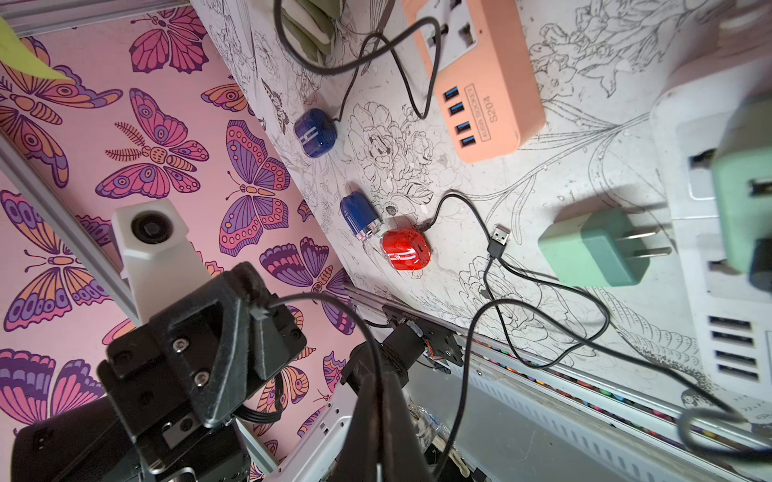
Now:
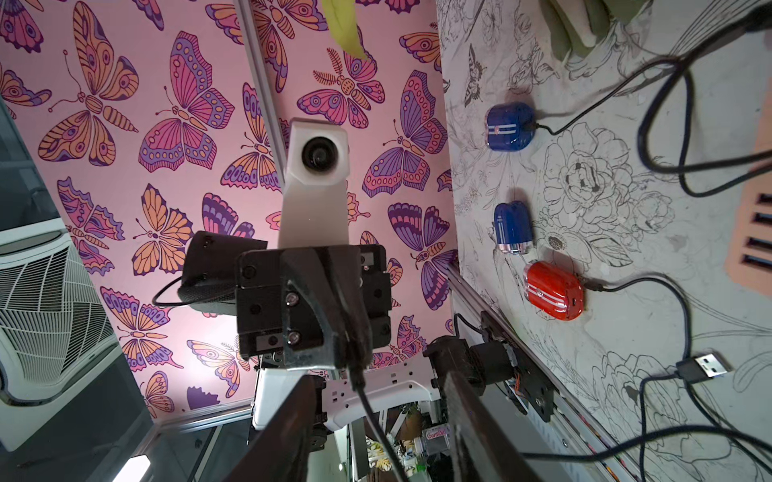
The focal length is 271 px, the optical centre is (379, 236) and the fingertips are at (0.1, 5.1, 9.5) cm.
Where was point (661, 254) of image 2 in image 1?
[441, 175]
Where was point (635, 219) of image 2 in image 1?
[417, 159]
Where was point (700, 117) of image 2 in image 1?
[405, 67]
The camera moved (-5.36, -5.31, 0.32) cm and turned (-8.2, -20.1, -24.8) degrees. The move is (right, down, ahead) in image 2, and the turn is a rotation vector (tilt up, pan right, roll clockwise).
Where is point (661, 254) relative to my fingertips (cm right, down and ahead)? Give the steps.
Same point in image 1: (441, 175)
Lens distortion: small, but non-square pixels can throw off triangulation
Depth by eye ~ 21.5 cm
Right of the camera = (x - centre x) * depth / focal length = (661 - 379) * 21.5 / 271 = 22.4 cm
Down from the camera = (y - centre y) * depth / focal length = (254 - 236) * 21.5 / 271 = 1.4 cm
Offset = (right, down, depth) - fingertips = (22.4, 1.4, 21.5) - (0.1, 5.1, 9.5) = (22.3, -3.7, 12.0) cm
Between the fingers? no
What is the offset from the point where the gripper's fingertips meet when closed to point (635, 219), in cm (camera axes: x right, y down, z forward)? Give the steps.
Same point in image 1: (417, 159)
Lens distortion: small, but non-square pixels can throw off triangulation
Depth by eye ~ 23.0 cm
Right of the camera ~ 21.8 cm
Down from the camera ~ -1.3 cm
Offset = (right, down, depth) - fingertips = (21.8, -1.3, 23.0) - (0.1, 5.1, 9.5) = (21.7, -6.4, 13.5) cm
Between the fingers? no
